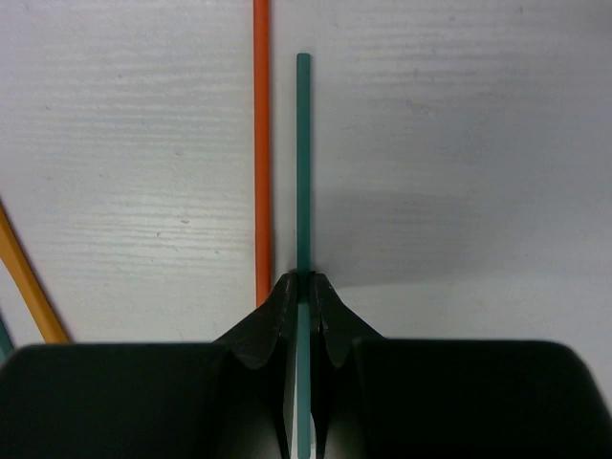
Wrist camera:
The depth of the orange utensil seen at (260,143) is 123 mm.
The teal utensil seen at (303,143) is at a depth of 124 mm.
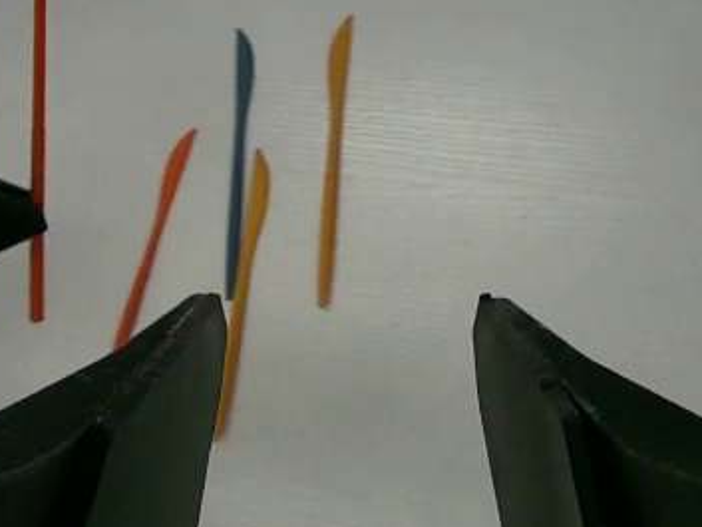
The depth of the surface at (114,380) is 99 mm.
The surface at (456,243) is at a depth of 451 mm.
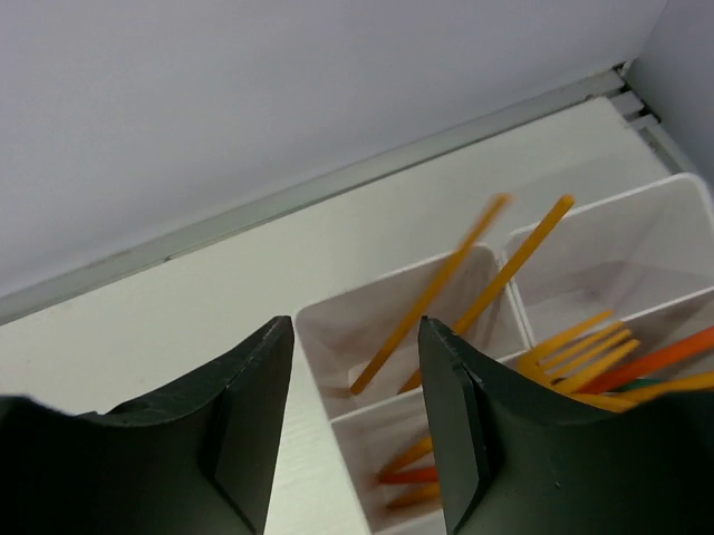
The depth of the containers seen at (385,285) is 198 mm.
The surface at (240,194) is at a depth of 381 mm.
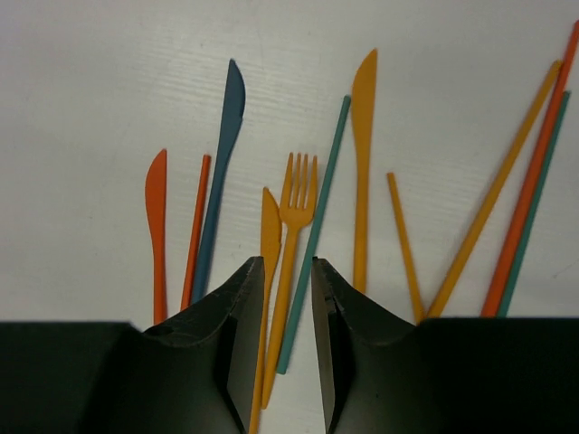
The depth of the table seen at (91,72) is 239 mm.
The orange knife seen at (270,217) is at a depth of 234 mm.
